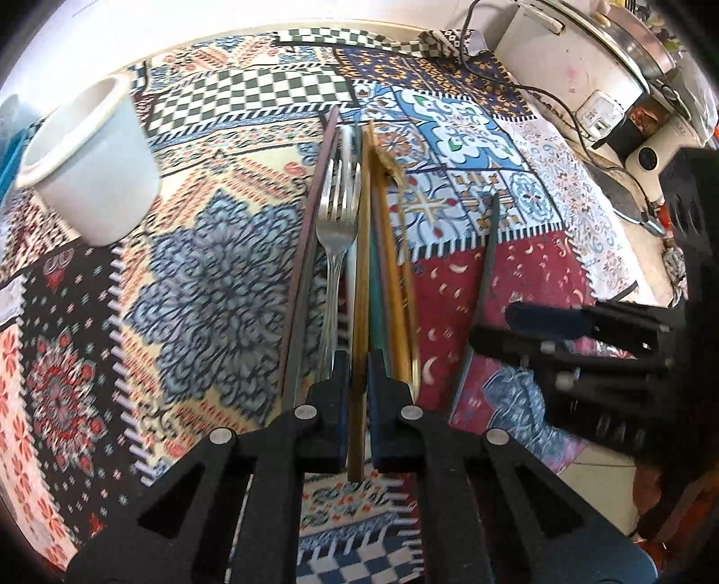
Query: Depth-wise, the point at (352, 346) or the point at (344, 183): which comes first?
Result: point at (352, 346)
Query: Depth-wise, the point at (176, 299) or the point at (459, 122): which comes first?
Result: point at (176, 299)
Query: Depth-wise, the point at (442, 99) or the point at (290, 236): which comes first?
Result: point at (290, 236)
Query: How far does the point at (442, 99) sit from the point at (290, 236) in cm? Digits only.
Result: 26.0
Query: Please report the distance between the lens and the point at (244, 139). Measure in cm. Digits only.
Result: 18.1
